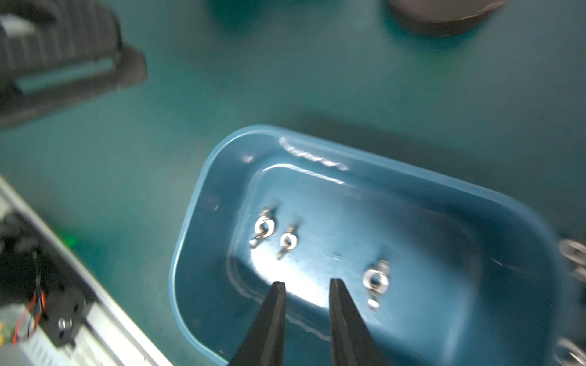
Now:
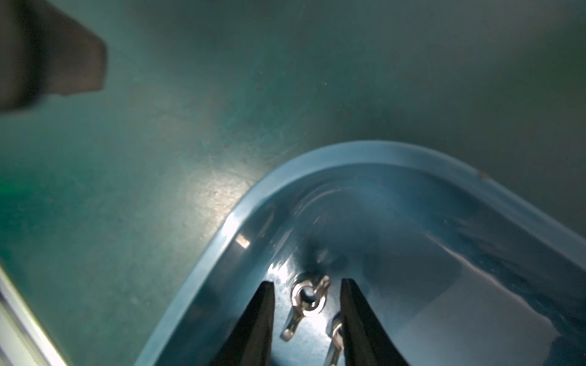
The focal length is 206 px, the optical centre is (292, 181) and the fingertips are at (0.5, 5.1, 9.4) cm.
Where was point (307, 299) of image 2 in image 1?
[265, 229]
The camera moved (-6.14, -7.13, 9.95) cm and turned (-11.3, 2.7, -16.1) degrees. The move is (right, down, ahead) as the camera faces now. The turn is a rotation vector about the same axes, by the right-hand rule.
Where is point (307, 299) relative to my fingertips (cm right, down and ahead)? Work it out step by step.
In image 1: (265, 229)
Lens distortion: small
With the camera's turn undone = (265, 229) rotated by (11.3, -2.7, 16.1) degrees = (249, 178)
Disparity in y = 178 - 299 = -121 px
Pixels from centre = 178 - 181 = -3 px
Depth = (focal length × move down - pixels from centre × move ahead) / disparity = (206 × (-7.13) - (-3) × 9.95) / (-121) = (-1468.78 - (-29.85)) / (-121) = -1438.93 / (-121) = 11.9 cm
Right of the camera ≈ 0.9 cm
Down from the camera ≈ 6.4 cm
Offset = (right, down, depth) - fingertips = (0.9, 6.4, 11.9) - (0.5, 5.1, 9.4) = (0.4, 1.3, 2.5) cm
If I closed now, would that point be between the fingertips? no
